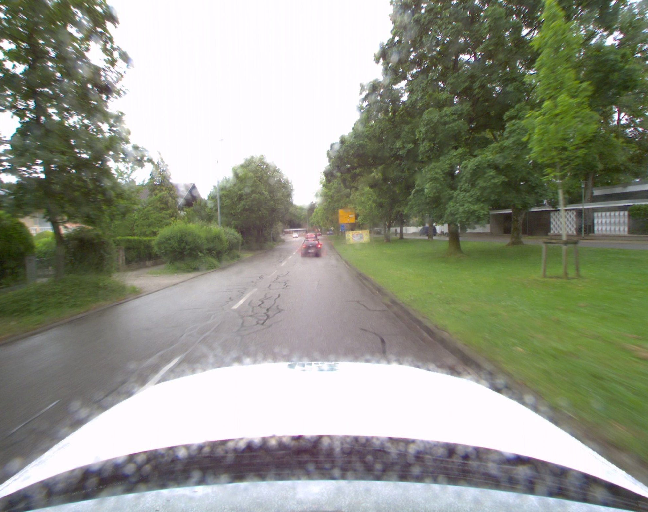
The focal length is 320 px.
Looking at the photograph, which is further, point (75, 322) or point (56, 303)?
point (56, 303)

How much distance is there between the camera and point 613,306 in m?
5.89

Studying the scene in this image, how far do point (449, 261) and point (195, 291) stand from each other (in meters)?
11.6

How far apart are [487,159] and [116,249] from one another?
46.5 feet

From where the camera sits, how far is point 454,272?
37.0 feet

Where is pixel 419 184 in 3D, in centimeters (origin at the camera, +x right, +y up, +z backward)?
(428, 322, -1455)

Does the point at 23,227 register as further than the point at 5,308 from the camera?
Yes

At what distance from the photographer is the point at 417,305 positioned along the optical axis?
657 cm

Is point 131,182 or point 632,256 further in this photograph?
point 632,256

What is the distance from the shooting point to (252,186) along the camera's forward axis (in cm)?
3811

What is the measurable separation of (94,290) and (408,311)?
864cm

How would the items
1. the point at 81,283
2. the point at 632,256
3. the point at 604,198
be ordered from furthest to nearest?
the point at 604,198, the point at 632,256, the point at 81,283

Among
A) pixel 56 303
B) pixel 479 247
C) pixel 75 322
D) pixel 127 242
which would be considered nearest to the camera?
pixel 75 322

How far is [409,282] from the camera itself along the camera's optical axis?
9598mm

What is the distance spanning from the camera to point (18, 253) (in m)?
10.6

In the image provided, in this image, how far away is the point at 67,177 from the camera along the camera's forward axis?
736 centimetres

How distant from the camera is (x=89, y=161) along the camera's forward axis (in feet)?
24.3

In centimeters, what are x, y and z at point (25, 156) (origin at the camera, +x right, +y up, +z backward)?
(-663, 217, -667)

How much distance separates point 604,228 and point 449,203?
2718 cm

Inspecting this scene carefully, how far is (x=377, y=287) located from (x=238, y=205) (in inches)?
1173

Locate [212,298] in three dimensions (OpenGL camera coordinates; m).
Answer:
(-3.06, -1.12, -8.64)

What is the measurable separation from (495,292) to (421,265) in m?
5.94

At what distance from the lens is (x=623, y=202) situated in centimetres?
2900
